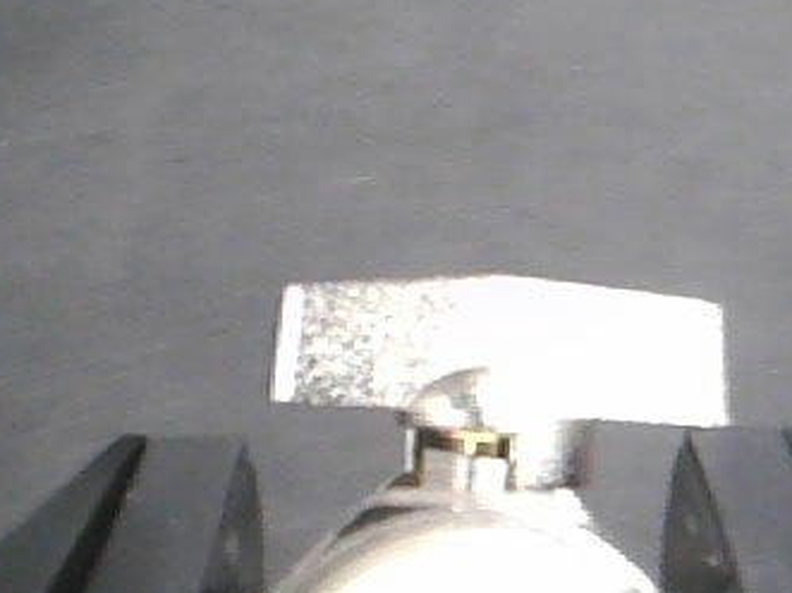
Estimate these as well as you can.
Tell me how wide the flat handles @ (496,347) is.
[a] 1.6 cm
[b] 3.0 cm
[a]
